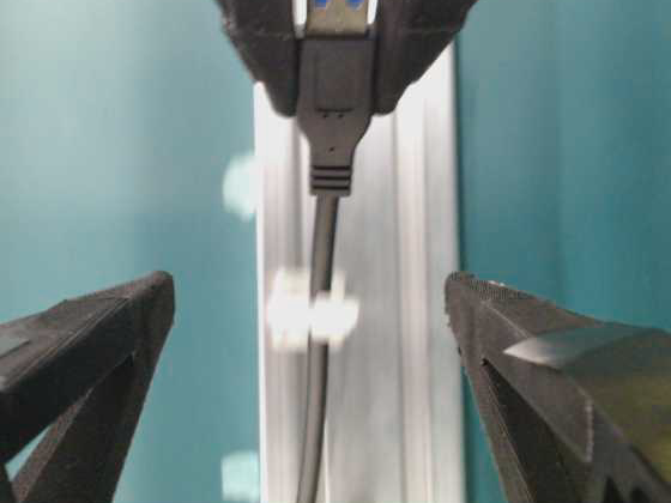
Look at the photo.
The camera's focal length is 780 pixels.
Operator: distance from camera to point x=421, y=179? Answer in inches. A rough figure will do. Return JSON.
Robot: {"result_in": 10}
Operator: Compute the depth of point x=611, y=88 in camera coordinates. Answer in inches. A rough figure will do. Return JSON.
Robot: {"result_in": 11}
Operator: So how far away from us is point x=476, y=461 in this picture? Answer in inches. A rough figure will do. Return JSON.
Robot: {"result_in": 10}
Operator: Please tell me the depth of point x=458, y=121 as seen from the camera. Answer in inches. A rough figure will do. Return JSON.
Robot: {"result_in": 10}
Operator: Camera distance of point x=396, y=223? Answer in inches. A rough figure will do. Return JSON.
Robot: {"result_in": 10}
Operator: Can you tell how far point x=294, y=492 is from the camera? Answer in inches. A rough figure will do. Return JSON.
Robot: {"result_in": 9}
